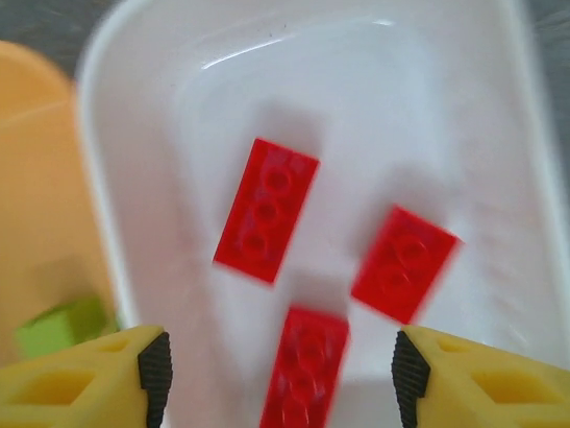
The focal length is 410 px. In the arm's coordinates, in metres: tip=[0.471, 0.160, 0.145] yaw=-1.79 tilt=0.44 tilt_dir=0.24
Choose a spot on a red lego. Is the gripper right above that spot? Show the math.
Red lego: at (277, 179)
Where the gripper would land: (328, 244)
Offset right in the picture: about -0.021 m
Offset up in the picture: about 0.034 m
Picture right, in the arm's axes = (cos(yaw), sin(yaw)) = (cos(-1.79), sin(-1.79)) = (-0.217, -0.976)
Picture up, in the arm's axes = (-sin(yaw), cos(yaw)) = (0.976, -0.217)
Move = offset right * picture right + offset up * picture up = -0.021 * (-0.217, -0.976) + 0.034 * (0.976, -0.217) = (0.038, 0.013) m
Goal = tip + move = (0.471, 0.160) + (0.038, 0.013) = (0.509, 0.173) m
Distance to move = sqrt(0.038^2 + 0.013^2) = 0.040 m
Lined up (within 0.02 m)? 0.040 >= 0.02, so no
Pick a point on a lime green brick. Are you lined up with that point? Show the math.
Lime green brick: at (78, 322)
Where the gripper would land: (328, 244)
Offset right in the picture: about -0.128 m
Offset up in the picture: about -0.041 m
Picture right, in the arm's axes = (cos(yaw), sin(yaw)) = (cos(-1.79), sin(-1.79)) = (-0.217, -0.976)
Picture up, in the arm's axes = (-sin(yaw), cos(yaw)) = (0.976, -0.217)
Move = offset right * picture right + offset up * picture up = -0.128 * (-0.217, -0.976) + (-0.041) * (0.976, -0.217) = (-0.012, 0.134) m
Goal = tip + move = (0.471, 0.160) + (-0.012, 0.134) = (0.459, 0.294) m
Distance to move = sqrt((-0.012)^2 + 0.134^2) = 0.135 m
Lined up (within 0.02 m)? 0.135 >= 0.02, so no
